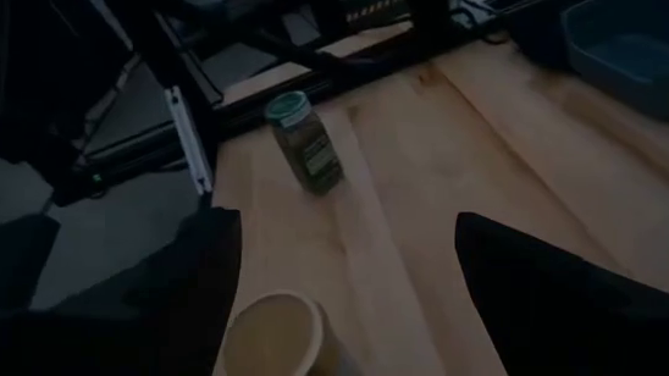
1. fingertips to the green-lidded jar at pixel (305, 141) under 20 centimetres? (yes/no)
no
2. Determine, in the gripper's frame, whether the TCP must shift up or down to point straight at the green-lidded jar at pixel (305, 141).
down
